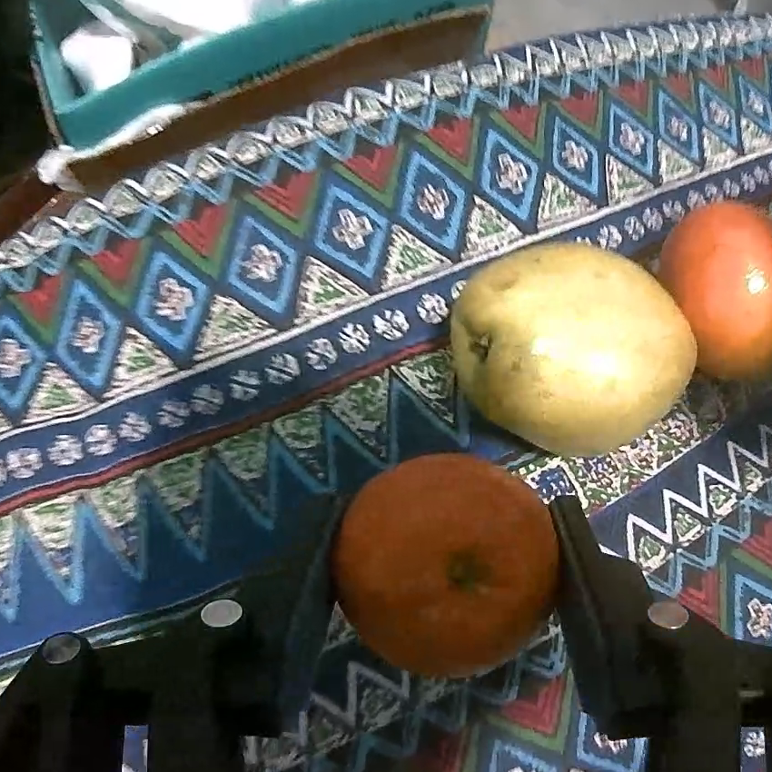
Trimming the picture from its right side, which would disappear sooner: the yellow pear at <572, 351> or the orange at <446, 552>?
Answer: the yellow pear
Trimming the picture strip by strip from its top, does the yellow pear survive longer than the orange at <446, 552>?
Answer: no
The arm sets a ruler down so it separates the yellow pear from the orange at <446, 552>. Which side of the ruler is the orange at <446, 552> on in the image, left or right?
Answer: left
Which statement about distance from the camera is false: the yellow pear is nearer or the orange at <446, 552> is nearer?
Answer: the yellow pear is nearer
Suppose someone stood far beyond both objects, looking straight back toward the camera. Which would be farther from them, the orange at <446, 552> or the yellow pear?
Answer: the orange
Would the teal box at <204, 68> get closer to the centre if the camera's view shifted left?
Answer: yes
